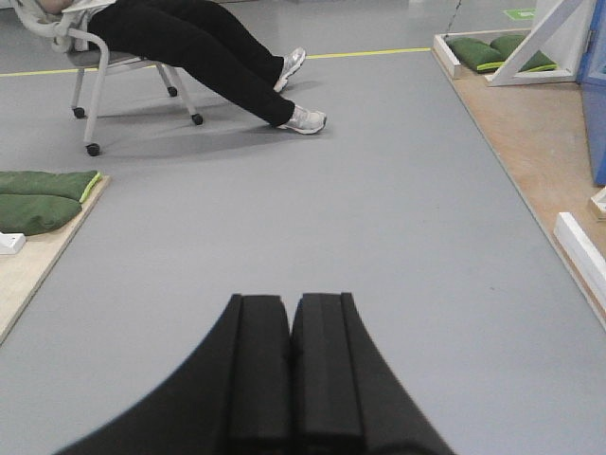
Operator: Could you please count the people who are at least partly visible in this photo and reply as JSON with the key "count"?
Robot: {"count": 1}
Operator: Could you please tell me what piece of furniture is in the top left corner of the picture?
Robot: It is a chair with a light-coloured frame and dark casters.
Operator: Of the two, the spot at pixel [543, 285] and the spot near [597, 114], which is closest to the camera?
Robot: the spot at pixel [543, 285]
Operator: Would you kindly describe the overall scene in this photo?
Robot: This is an indoor space with a smooth grey floor, seen from a camera with dark gripper fingers at the bottom of the view. Someone in dark trousers is seated near the top left, with their legs stretched out. Wooden boards with green sandbag-like bags and white pieces lie along the sides, and a yellow line crosses the floor at the back.
